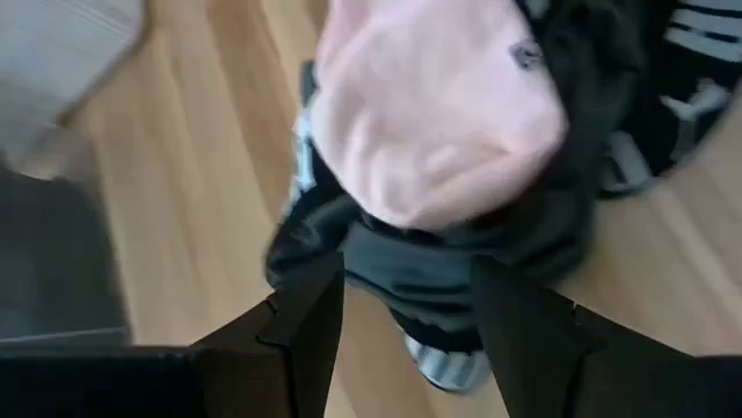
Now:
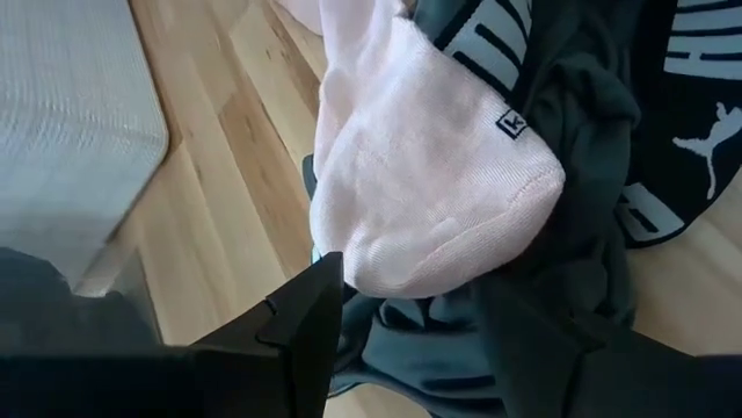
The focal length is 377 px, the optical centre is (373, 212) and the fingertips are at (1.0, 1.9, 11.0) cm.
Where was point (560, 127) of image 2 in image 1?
[570, 65]
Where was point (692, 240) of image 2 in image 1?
[651, 200]
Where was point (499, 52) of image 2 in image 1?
out of view
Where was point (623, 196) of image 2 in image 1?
[606, 144]
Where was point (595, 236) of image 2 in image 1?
[577, 172]
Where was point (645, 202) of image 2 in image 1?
[625, 155]
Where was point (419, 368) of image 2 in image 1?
[392, 271]
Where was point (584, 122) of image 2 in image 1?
[593, 64]
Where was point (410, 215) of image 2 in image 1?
[413, 131]
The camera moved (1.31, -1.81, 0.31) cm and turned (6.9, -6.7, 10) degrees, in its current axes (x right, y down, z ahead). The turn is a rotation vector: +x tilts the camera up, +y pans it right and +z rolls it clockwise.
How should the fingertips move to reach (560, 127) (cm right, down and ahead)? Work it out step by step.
In image 1: (570, 65)
Lens distortion: small
Corrected for the turn = (570, 65) rotated by (-6.9, 6.7, -10) degrees = (593, 71)
Shift in y = 71 - 127 = -56 px
Pixels from centre = 71 - 212 = -141 px
Depth = (focal length · move down - pixels from centre · move ahead) / shift = (377 · (-1.81) - (-141) · 0.31) / (-56) = (-682.37 - (-43.71)) / (-56) = -638.66 / (-56) = 11.4 cm
Right of the camera = (x - centre x) · depth / focal length = (560 - 373) · 11.4 / 377 = 5.7 cm
Down from the camera = (y - centre y) · depth / focal length = (127 - 212) · 11.4 / 377 = -2.6 cm
Offset = (right, down, depth) - fingertips = (5.7, -2.6, 11.4) - (1.0, 1.9, 11.0) = (4.7, -4.5, 0.4) cm
Between the fingers? no
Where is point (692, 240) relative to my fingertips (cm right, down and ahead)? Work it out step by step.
In image 1: (651, 200)
Lens distortion: small
Corrected for the turn = (651, 200) rotated by (-6.9, 6.7, -10) degrees = (721, 189)
Shift in y = 189 - 240 = -51 px
Pixels from centre = 189 - 212 = -23 px
Depth = (focal length · move down - pixels from centre · move ahead) / shift = (377 · (-1.81) - (-23) · 0.31) / (-51) = (-682.37 - (-7.13)) / (-51) = -675.24 / (-51) = 13.2 cm
Right of the camera ≈ 11.4 cm
Down from the camera ≈ 1.0 cm
Offset = (right, down, depth) - fingertips = (11.4, 1.0, 13.2) - (1.0, 1.9, 11.0) = (10.4, -0.9, 2.2) cm
Between the fingers? no
